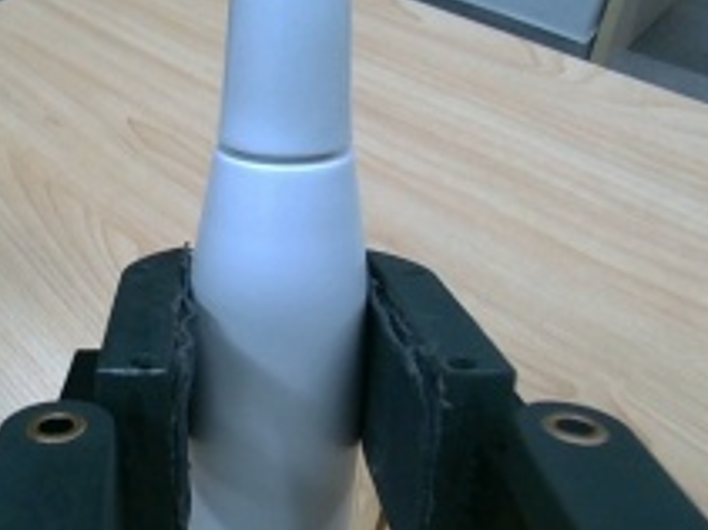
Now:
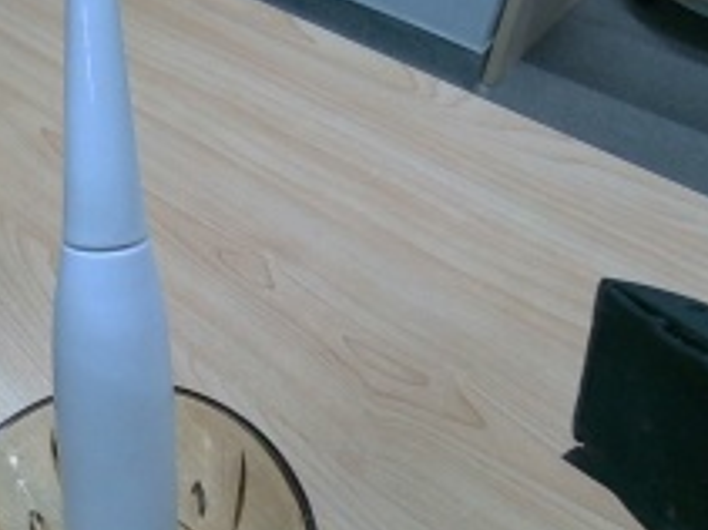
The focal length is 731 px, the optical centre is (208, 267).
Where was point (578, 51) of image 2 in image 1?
[694, 38]
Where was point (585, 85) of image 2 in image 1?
[703, 73]
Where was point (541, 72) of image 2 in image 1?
[652, 61]
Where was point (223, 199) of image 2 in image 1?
hidden
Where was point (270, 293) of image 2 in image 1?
hidden
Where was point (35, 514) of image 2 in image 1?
out of view
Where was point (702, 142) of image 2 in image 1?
out of view
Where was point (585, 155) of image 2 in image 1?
out of view
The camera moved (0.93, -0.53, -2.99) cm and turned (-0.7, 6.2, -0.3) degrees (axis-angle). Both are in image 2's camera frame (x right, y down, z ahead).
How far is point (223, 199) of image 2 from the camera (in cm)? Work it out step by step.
Match in image 1: hidden, so can't triangulate
Estimated depth ≈ 34.4 cm
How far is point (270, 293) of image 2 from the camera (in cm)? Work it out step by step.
Match in image 1: hidden, so can't triangulate
Estimated depth ≈ 30.6 cm
